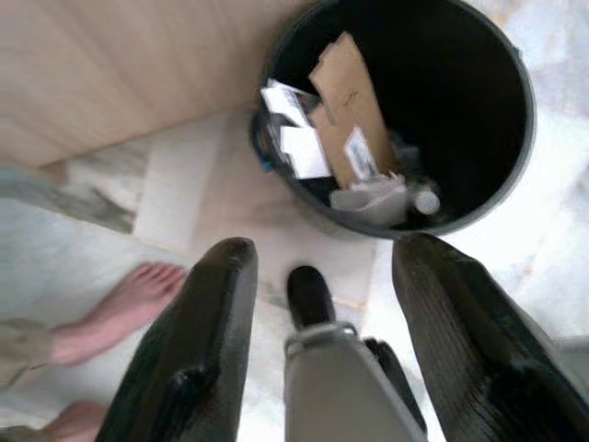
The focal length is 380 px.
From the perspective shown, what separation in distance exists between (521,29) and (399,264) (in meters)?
0.876

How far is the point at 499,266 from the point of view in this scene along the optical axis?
0.655m

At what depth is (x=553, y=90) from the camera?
0.728m

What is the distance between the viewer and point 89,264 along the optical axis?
677 millimetres

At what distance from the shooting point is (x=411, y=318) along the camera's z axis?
9.2 cm

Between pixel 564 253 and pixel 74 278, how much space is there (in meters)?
0.883

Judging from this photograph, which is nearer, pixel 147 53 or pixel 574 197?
pixel 147 53

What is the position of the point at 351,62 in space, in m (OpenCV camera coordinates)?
(0.068, -0.199, 0.476)

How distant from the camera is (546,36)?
75.2 centimetres

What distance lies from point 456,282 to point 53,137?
24.09 inches

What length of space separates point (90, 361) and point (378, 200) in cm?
56.6

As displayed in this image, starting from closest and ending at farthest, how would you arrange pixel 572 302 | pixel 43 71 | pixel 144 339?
pixel 144 339
pixel 43 71
pixel 572 302

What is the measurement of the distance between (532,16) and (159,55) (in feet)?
2.461

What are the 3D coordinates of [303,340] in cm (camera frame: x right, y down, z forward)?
(0.5, 10.1, 31.1)

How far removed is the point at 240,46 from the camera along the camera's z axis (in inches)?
18.55

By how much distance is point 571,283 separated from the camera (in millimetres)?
653

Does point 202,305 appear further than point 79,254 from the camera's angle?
No

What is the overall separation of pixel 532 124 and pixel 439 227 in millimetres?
143

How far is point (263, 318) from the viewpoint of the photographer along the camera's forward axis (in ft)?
2.124

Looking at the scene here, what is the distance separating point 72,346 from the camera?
1.880ft

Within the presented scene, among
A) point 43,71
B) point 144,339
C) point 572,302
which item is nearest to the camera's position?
point 144,339

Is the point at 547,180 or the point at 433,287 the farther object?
the point at 547,180

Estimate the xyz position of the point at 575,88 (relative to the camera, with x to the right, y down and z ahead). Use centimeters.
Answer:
(54.5, -25.3, 72.9)
